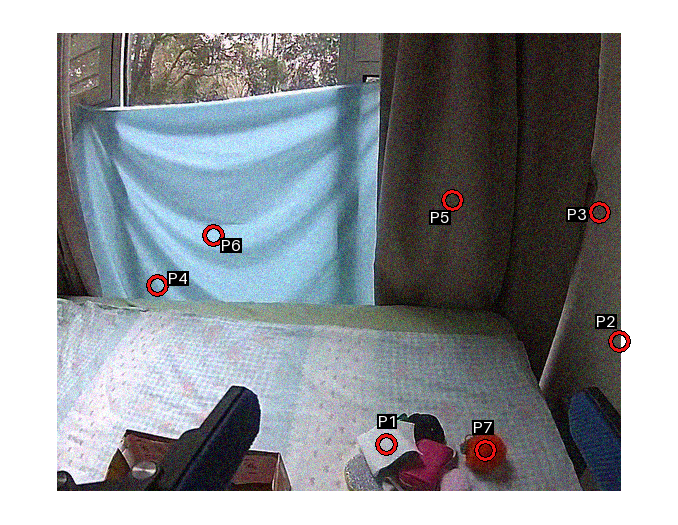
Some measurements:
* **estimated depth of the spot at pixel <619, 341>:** 62.5 cm.
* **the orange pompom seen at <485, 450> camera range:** 52.3 cm.
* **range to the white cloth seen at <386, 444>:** 57.5 cm.
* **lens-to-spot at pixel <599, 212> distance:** 73.4 cm.
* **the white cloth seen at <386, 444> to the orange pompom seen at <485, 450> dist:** 17.1 cm.
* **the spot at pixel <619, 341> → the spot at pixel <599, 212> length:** 32.9 cm.
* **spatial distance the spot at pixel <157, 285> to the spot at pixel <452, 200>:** 118.1 cm.
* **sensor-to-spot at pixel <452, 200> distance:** 88.2 cm.
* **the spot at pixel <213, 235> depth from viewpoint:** 126.7 cm.
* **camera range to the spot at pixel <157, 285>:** 138.8 cm.
